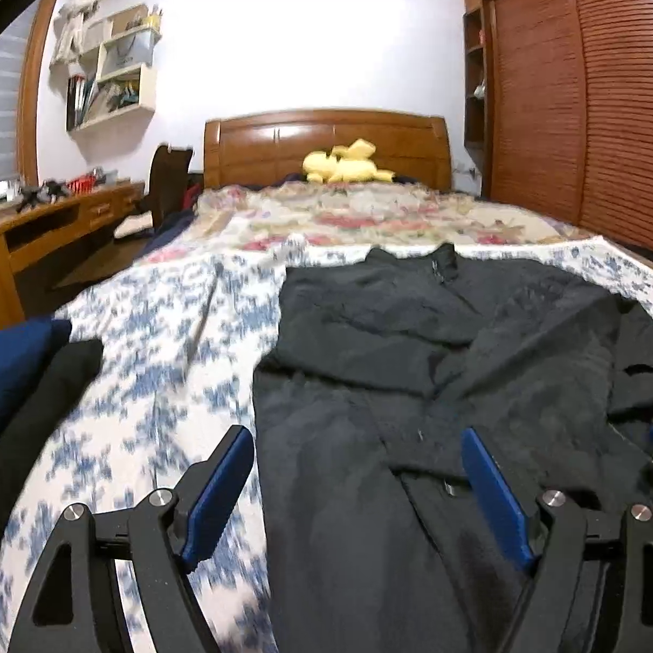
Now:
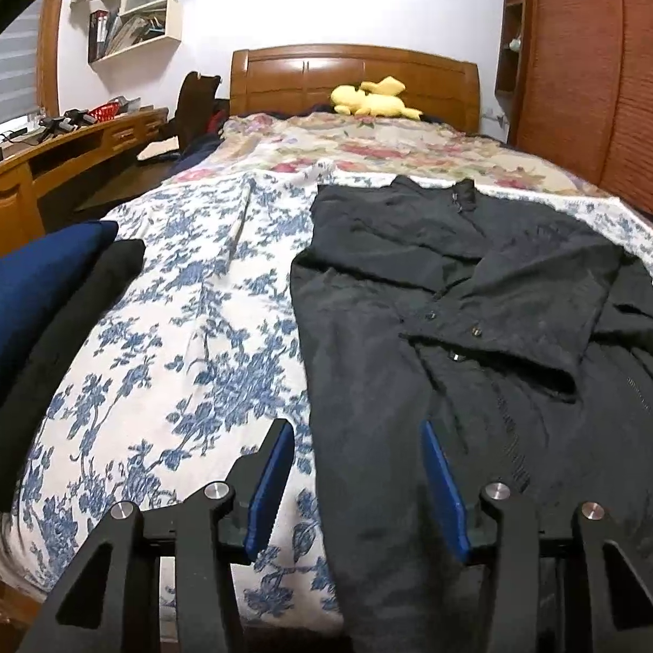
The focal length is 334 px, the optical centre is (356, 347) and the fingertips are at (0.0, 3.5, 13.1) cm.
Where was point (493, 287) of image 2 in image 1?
[491, 380]
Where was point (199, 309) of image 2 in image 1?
[149, 433]
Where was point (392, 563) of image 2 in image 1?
out of view
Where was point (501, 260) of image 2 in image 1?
[496, 340]
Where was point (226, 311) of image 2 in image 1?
[181, 435]
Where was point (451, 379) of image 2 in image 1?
[447, 525]
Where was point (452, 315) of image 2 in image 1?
[445, 428]
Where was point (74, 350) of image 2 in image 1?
[26, 468]
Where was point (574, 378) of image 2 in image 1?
[596, 490]
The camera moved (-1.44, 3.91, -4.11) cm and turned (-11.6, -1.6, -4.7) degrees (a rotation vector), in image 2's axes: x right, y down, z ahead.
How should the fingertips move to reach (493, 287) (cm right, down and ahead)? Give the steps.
In image 1: (491, 380)
Lens distortion: too large to triangulate
Depth ≈ 26.8 cm
Right of the camera ≈ 11.8 cm
Down from the camera ≈ -5.2 cm
From the fingertips = (right, down, depth) - fingertips = (11.8, -5.2, 26.8) - (0.0, 3.5, 13.1) = (11.8, -8.7, 13.7) cm
Between the fingers? no
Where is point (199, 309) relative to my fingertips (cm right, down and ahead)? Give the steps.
In image 1: (149, 433)
Lens distortion: too large to triangulate
Depth ≈ 24.0 cm
Right of the camera ≈ -12.3 cm
Down from the camera ≈ -3.0 cm
From the fingertips = (right, down, depth) - fingertips = (-12.3, -3.0, 24.0) - (0.0, 3.5, 13.1) = (-12.3, -6.5, 10.9) cm
Between the fingers? no
